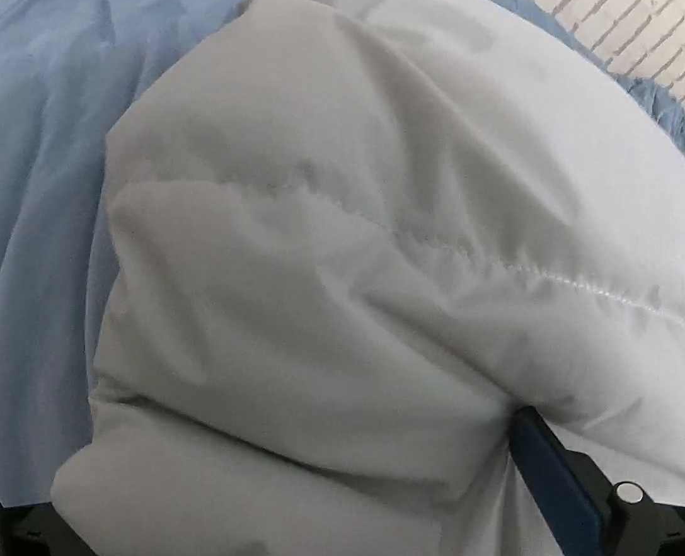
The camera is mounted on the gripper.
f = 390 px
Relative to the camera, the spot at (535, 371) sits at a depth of 9.1 centimeters.
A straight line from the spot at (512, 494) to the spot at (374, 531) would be 4.4 centimeters long.
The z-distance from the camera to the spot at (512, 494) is 9.2 centimeters.
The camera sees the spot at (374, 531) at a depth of 7.7 centimeters.
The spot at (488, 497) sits 9.1 centimeters from the camera.
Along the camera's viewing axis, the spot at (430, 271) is 8.9 centimeters out.
